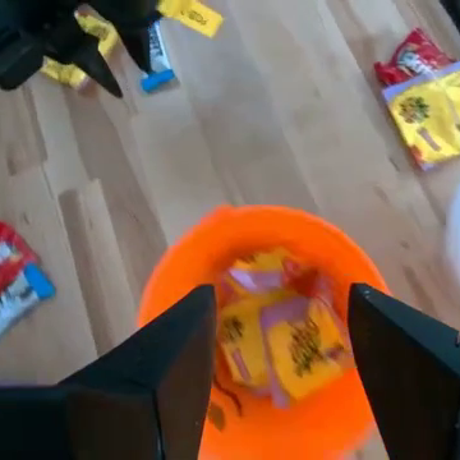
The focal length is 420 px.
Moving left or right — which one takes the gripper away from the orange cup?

left

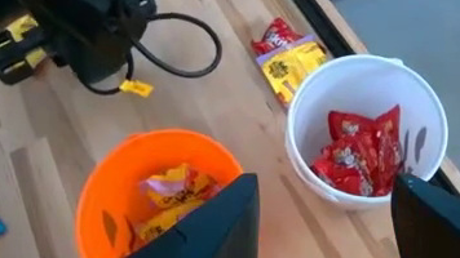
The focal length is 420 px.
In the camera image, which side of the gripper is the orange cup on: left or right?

left

